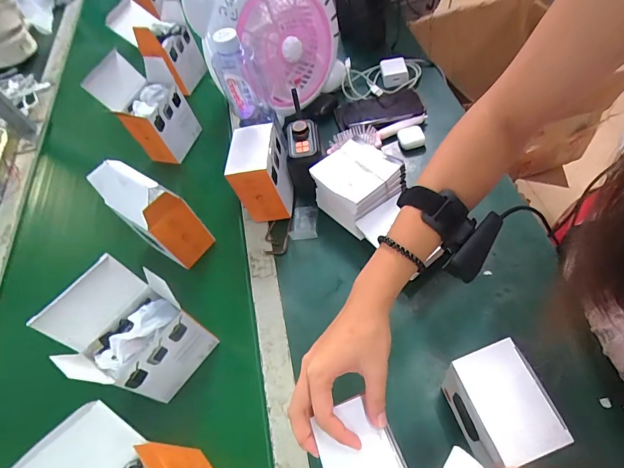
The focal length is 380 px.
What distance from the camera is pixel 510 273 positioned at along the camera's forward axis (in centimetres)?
49.0

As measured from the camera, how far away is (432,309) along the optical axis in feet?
1.654

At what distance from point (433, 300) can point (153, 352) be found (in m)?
0.355

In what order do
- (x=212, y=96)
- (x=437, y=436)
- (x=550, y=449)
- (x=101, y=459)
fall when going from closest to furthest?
(x=550, y=449)
(x=101, y=459)
(x=437, y=436)
(x=212, y=96)

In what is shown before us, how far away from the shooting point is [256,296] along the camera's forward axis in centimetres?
55.3

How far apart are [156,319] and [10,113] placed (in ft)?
2.132

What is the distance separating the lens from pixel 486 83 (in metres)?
1.032

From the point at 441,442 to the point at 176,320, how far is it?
13.14 inches

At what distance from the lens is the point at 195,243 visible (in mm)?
595

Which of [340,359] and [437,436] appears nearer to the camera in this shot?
[340,359]

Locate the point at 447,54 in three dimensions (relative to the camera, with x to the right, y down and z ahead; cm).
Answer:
(34.7, -45.6, 93.7)

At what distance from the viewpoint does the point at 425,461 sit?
1.329 feet

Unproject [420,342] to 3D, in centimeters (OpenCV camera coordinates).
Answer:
(14.6, 14.5, 48.6)

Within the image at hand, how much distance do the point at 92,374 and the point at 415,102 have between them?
643 mm

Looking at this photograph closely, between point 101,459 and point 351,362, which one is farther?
point 101,459

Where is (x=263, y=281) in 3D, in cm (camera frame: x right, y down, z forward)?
(-6.9, 7.2, 56.8)

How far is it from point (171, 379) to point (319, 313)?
0.201 meters

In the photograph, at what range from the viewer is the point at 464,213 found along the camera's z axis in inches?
13.28

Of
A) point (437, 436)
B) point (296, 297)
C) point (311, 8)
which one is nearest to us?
point (437, 436)

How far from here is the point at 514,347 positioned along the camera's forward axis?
1.110ft

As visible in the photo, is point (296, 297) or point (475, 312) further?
point (296, 297)

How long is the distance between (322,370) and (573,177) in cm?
105.6

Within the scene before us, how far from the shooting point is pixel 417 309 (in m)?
0.511
